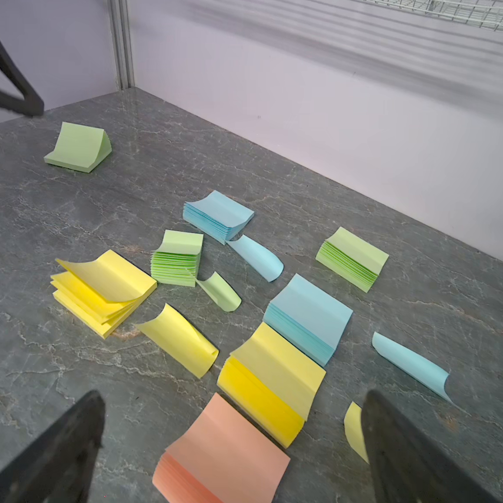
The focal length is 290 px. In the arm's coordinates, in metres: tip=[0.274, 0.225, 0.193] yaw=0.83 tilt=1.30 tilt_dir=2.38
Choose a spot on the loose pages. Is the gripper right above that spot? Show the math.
Loose pages: pixel (178, 340)
Spot straight below the gripper: (209, 499)
Offset right in the image ≈ -0.038 m
Offset up in the image ≈ 0.124 m
Image right, in the arm's axes = (cos(yaw), sin(yaw)) = (cos(0.83), sin(0.83)) = (0.675, 0.738)
Image up, in the arm's axes = (-sin(yaw), cos(yaw)) = (-0.738, 0.675)
Move = offset right * image right + offset up * image up = -0.038 * (0.675, 0.738) + 0.124 * (-0.738, 0.675) = (-0.117, 0.056) m
New position = tip + move = (0.274, 0.225) + (-0.117, 0.056) = (0.157, 0.281) m
Distance to move = sqrt((-0.117)^2 + 0.056^2) = 0.130 m
Lined up (within 0.02 m)? 0.130 >= 0.02, so no
